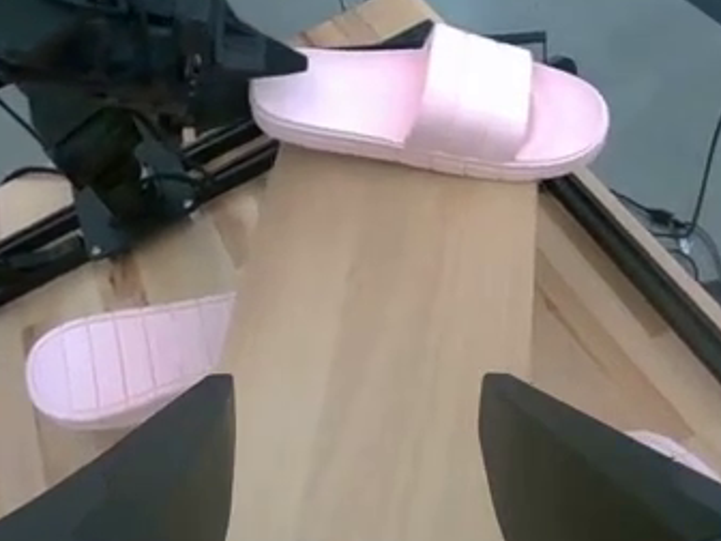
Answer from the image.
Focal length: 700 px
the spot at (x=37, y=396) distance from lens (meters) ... 0.568
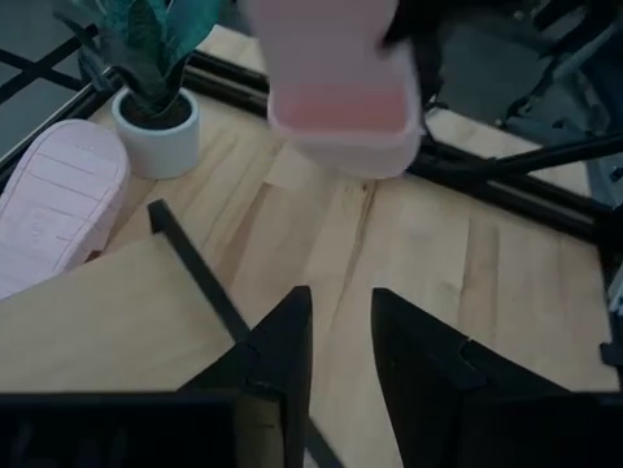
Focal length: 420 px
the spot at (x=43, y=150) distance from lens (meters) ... 0.413
